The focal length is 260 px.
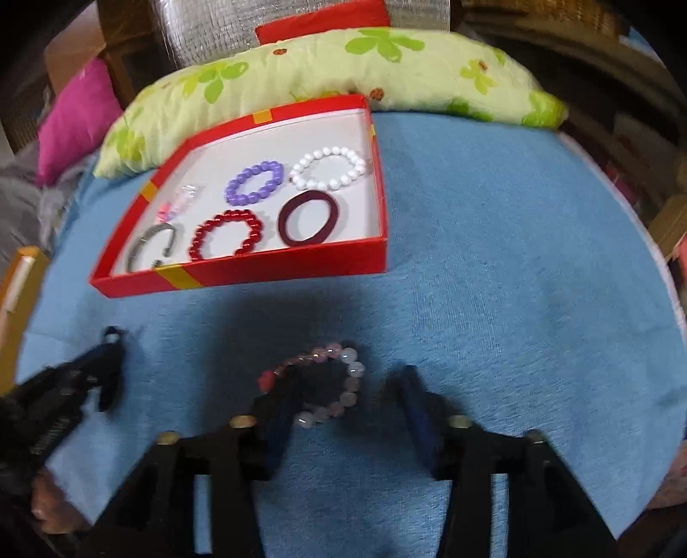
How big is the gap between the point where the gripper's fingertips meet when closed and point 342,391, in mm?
9

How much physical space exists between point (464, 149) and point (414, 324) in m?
0.218

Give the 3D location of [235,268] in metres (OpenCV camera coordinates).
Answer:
(-0.068, -0.021, 0.148)

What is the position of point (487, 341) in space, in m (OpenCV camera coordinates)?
(0.075, 0.021, 0.128)

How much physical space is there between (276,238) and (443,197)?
13.2cm

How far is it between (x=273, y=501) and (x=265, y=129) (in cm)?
38.6

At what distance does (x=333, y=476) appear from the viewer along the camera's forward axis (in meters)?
0.105

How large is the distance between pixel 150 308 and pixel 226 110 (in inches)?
11.34

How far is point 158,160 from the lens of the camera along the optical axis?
300mm

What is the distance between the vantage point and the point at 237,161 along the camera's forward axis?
0.249 meters

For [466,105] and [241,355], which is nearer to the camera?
[241,355]

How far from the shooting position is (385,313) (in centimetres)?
14.3

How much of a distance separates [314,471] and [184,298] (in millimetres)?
145

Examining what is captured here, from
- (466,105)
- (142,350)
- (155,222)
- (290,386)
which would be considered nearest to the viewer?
(290,386)

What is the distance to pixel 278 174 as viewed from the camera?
20.7cm

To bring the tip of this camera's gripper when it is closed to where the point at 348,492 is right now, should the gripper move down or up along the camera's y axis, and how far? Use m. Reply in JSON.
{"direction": "down", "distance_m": 0.052}

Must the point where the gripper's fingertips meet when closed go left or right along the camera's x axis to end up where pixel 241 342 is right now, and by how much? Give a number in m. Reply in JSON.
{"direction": "left", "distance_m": 0.063}

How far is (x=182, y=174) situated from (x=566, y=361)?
1.414 ft

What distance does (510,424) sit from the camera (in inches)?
4.10

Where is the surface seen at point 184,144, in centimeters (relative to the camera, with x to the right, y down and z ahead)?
(-24.0, -23.2, 28.1)

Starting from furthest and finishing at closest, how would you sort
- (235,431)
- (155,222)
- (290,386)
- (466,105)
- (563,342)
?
(466,105) > (155,222) > (563,342) > (290,386) > (235,431)

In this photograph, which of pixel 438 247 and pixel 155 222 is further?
pixel 155 222

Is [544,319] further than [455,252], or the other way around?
[455,252]

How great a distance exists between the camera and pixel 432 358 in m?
0.128

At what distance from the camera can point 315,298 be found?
15.3cm

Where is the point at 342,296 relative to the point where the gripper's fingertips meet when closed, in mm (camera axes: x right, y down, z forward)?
(-4, -40, 22)

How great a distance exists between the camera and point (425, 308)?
142mm
